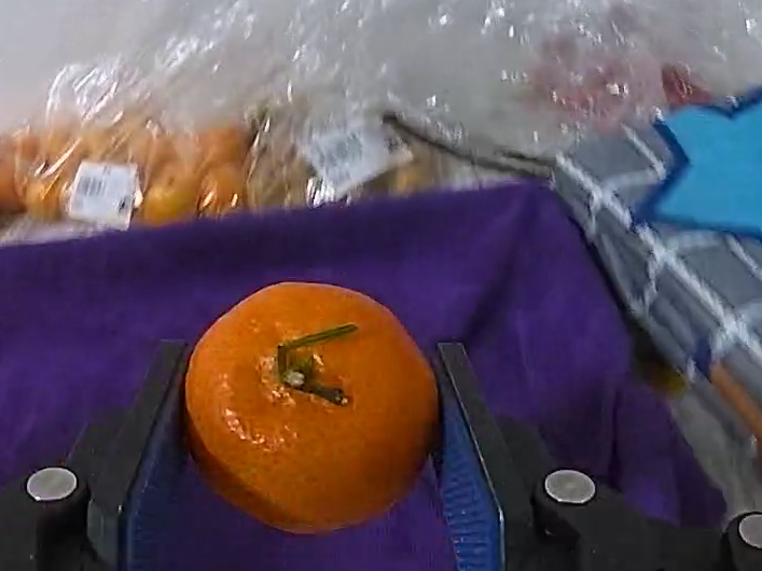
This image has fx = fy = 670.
Comparing the orange at (312,413) and the purple towel at (30,340), the more distant object is the purple towel.
The breadth of the orange at (312,413) is about 0.040 metres.
